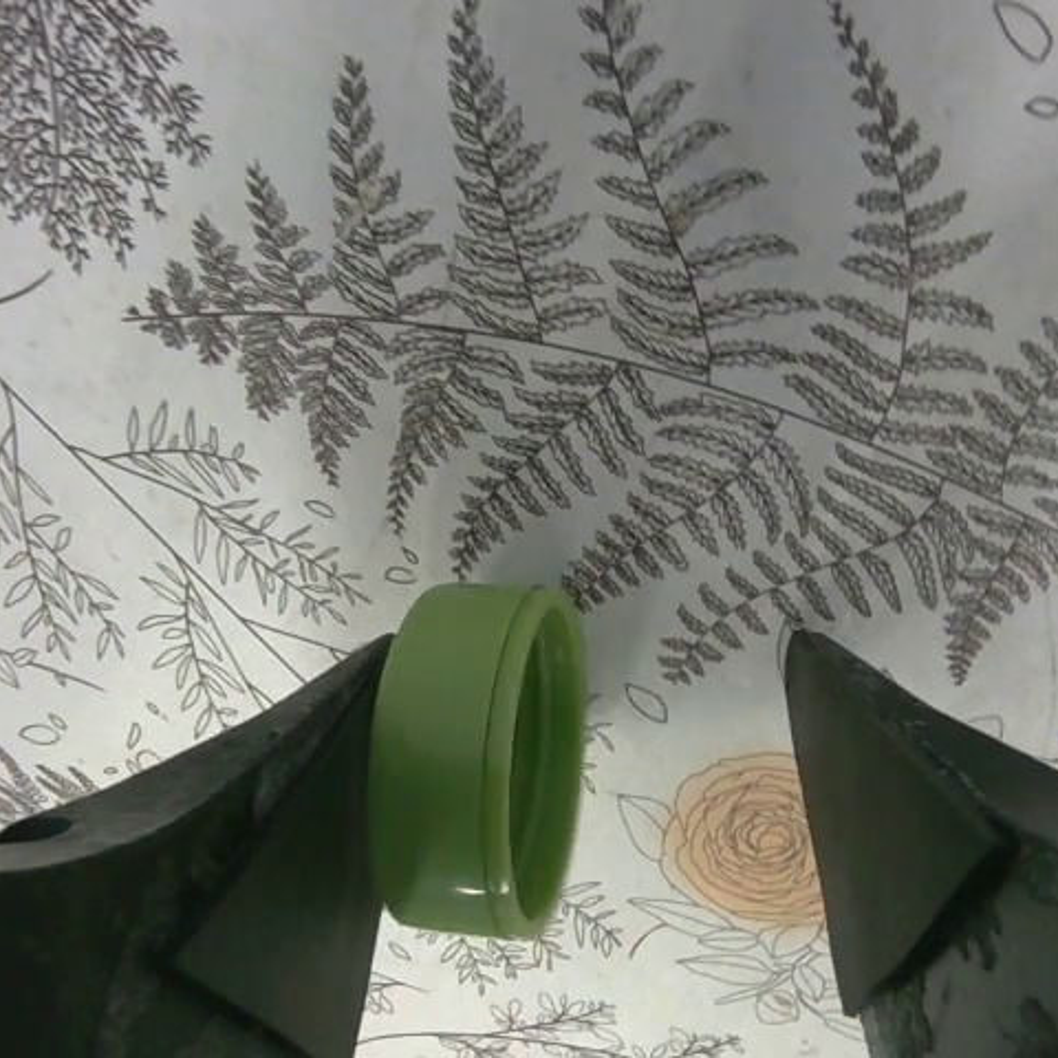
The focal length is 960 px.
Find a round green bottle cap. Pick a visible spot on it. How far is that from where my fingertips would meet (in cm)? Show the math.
Where the fingertips would meet: pixel (601, 657), depth ≈ 14.9 cm
Round green bottle cap: pixel (477, 726), depth ≈ 11.9 cm
Forward = object depth − fingertip depth = 11.9 − 14.9 = -3.0 cm
Right of the fingertips ≈ -1.5 cm
Down from the fingertips ≈ 0.5 cm
Total distance = √(forward² + right² + down²) = √((-3.0)² + (-1.5)² + 0.5²) = 3.4 cm
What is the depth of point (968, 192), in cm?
12.1
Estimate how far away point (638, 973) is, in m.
0.188
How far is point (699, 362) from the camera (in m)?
0.135
